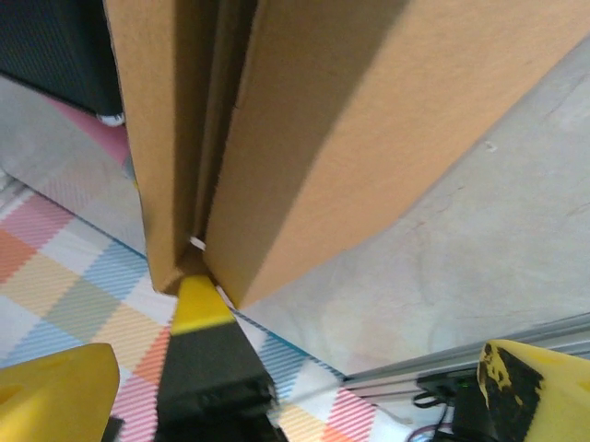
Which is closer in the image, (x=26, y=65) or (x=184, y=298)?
(x=184, y=298)

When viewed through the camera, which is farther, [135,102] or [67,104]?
[67,104]

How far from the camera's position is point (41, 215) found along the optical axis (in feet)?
2.197

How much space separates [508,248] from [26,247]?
73.1cm

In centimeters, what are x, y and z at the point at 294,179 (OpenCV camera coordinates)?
(0.1, -1.3, 11.0)

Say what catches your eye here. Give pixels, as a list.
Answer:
- brown box wall (368, 120)

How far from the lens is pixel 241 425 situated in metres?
0.180

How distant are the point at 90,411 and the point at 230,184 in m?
0.088

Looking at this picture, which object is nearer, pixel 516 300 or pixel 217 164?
pixel 217 164

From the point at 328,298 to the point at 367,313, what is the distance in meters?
0.051

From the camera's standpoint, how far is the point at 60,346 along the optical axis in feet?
1.918

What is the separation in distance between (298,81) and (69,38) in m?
0.196

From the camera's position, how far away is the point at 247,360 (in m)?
0.193

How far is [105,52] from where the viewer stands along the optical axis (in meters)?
0.224

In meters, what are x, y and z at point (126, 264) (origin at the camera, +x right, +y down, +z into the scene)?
(-0.309, 0.080, 0.679)

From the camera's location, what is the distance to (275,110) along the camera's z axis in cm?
10.3

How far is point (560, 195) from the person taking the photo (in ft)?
0.738

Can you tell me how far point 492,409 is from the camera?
0.289ft
